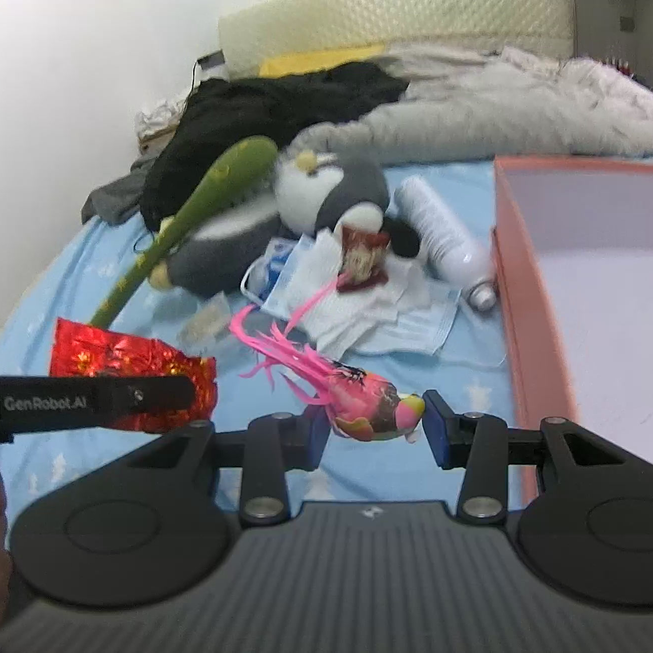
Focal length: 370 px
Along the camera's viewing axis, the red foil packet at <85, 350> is 145mm out.
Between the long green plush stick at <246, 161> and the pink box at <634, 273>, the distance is 468mm.
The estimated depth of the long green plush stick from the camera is 392mm.
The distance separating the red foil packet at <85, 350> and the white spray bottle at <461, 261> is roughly 313mm.
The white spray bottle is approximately 52mm in width.
